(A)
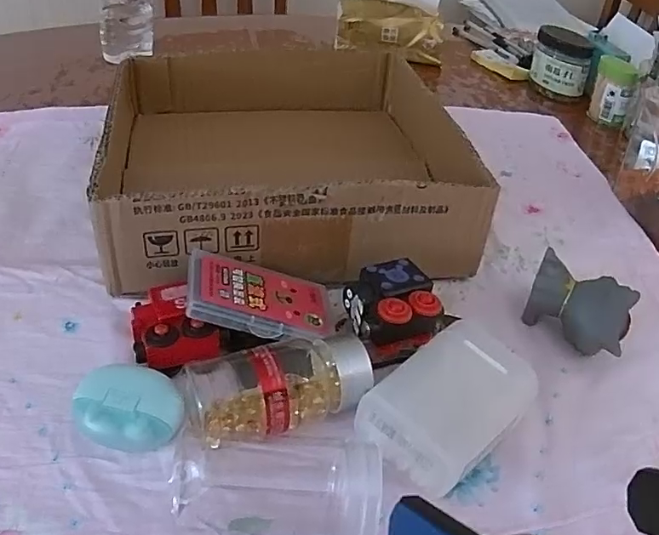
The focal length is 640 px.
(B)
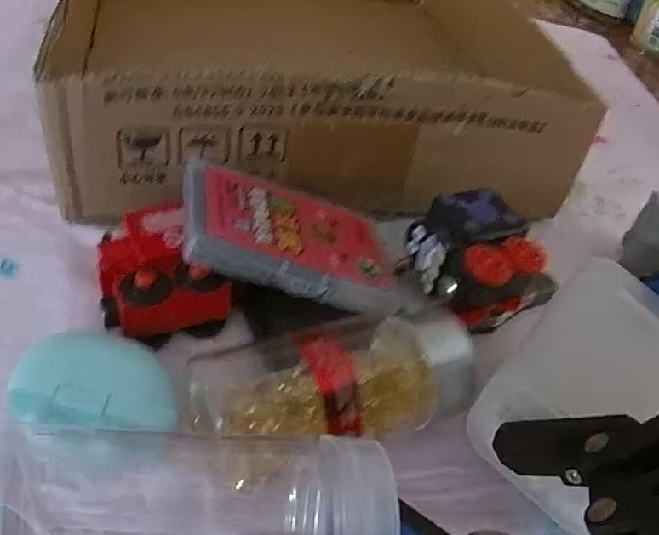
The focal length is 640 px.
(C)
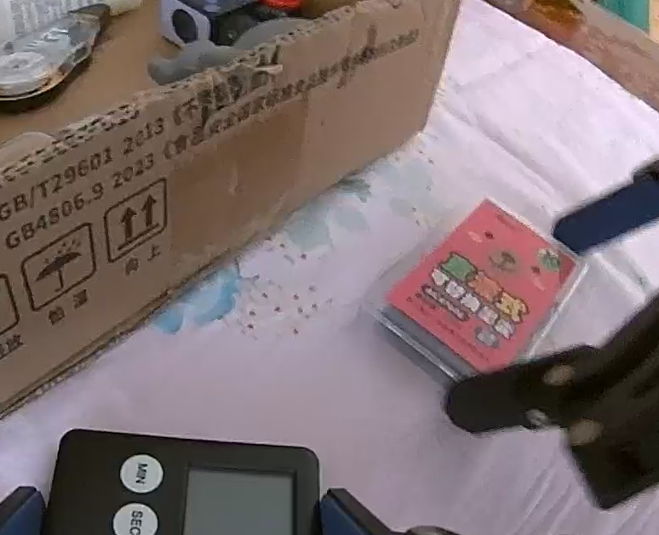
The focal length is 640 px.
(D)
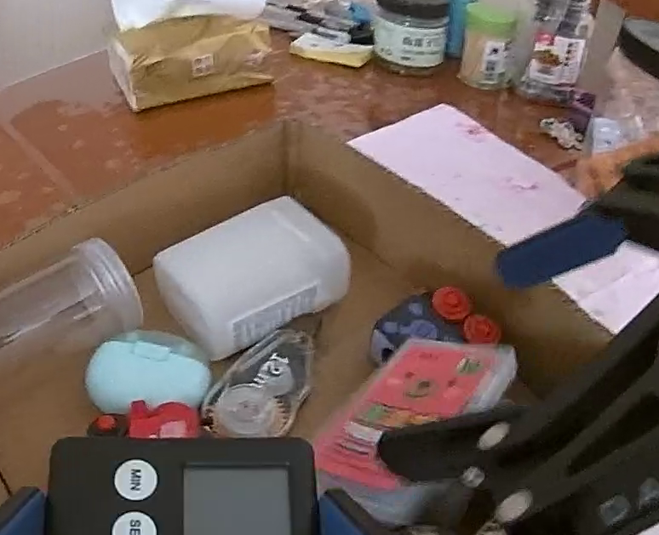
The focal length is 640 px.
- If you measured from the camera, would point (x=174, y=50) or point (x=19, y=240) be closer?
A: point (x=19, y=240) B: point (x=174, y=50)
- A
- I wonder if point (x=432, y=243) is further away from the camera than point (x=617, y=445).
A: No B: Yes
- B
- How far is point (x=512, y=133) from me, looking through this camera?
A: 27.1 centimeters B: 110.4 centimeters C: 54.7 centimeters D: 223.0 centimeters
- C
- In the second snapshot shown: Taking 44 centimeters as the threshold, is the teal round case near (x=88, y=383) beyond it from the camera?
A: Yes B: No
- B
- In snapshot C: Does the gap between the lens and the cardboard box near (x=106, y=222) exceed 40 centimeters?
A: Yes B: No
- B
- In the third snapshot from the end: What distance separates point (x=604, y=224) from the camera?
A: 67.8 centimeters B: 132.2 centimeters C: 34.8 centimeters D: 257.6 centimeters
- C
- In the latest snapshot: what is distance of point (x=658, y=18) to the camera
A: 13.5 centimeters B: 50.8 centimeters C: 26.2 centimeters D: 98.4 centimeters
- D
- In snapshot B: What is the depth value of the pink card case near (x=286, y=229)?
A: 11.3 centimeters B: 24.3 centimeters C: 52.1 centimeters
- B
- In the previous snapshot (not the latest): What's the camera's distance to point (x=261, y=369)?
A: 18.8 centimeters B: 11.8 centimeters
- A
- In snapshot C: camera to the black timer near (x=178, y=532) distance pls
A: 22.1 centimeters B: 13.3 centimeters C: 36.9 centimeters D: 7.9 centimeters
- B
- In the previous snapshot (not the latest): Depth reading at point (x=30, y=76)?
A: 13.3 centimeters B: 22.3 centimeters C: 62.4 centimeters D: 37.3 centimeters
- B
